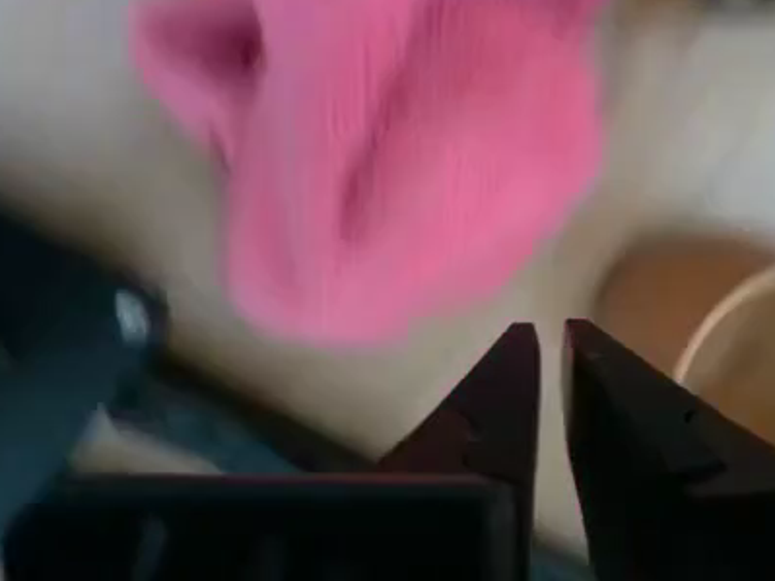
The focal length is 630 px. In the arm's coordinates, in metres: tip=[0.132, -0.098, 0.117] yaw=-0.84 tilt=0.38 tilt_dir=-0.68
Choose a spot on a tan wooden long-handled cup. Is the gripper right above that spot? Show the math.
Tan wooden long-handled cup: pixel (688, 317)
Spot straight below the gripper: (411, 232)
Gap right in the picture ~ 0.106 m
Gap up in the picture ~ -0.045 m
Picture right, in the arm's axes = (cos(yaw), sin(yaw)) = (cos(-0.84), sin(-0.84)) = (0.667, -0.745)
Picture up, in the arm's axes = (-sin(yaw), cos(yaw)) = (0.745, 0.667)
Move = gap right * picture right + gap up * picture up = 0.106 * (0.667, -0.745) + (-0.045) * (0.745, 0.667) = (0.037, -0.109) m
New position = tip + move = (0.132, -0.098) + (0.037, -0.109) = (0.169, -0.207) m
Distance to move = sqrt(0.037**2 + (-0.109)**2) = 0.115 m
Lined up (within 0.02 m)? 0.115 >= 0.02, so no
